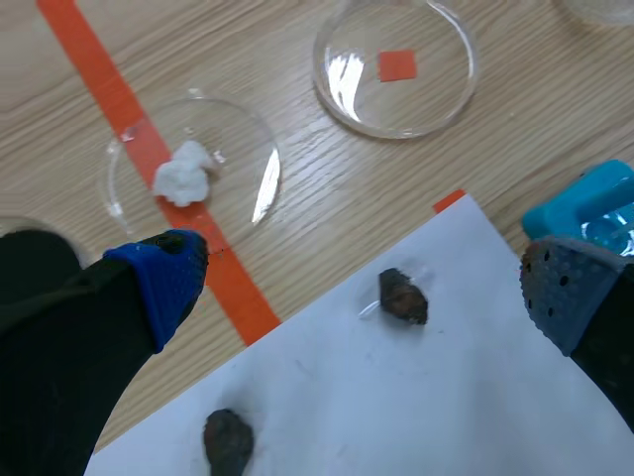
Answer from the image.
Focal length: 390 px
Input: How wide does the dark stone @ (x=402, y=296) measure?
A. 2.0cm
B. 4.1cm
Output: A. 2.0cm
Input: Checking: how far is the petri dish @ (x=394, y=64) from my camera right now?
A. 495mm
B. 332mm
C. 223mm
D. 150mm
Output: C. 223mm
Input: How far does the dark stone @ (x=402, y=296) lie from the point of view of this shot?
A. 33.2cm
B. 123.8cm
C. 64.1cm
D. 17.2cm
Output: D. 17.2cm
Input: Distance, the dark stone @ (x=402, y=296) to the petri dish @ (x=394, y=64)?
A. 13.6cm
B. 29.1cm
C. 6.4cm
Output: A. 13.6cm
